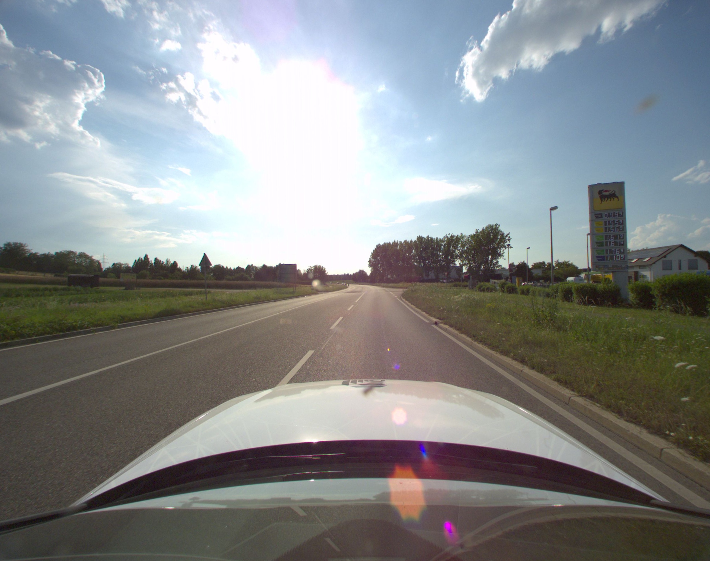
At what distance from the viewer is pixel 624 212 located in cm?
1463

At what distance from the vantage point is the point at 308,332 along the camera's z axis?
814cm

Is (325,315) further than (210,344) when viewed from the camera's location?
Yes

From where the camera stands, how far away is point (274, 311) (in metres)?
14.6

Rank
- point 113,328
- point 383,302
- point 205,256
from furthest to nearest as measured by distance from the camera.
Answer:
point 383,302, point 205,256, point 113,328

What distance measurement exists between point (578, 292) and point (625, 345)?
12303mm

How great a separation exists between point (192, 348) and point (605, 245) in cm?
2001

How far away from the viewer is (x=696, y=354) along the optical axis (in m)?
4.12

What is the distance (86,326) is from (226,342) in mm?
5280

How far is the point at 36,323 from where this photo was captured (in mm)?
7555

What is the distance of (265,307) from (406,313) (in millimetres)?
9663

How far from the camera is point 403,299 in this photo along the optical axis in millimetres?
21660

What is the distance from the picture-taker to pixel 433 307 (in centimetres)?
1260

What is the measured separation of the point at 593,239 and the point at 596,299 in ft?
11.2

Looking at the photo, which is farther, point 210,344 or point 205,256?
point 205,256

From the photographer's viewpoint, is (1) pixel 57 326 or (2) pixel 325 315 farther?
(2) pixel 325 315

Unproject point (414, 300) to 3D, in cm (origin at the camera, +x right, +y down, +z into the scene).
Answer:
(360, 138, 1740)

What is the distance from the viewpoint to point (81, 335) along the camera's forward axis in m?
7.98

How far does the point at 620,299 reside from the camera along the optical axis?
14.6 metres

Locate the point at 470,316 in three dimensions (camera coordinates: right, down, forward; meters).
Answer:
(3.83, 1.28, 9.20)

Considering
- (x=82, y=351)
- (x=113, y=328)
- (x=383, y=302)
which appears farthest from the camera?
(x=383, y=302)

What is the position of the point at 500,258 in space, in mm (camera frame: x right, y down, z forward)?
(40041, -5823, 75860)

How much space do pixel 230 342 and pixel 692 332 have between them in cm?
957
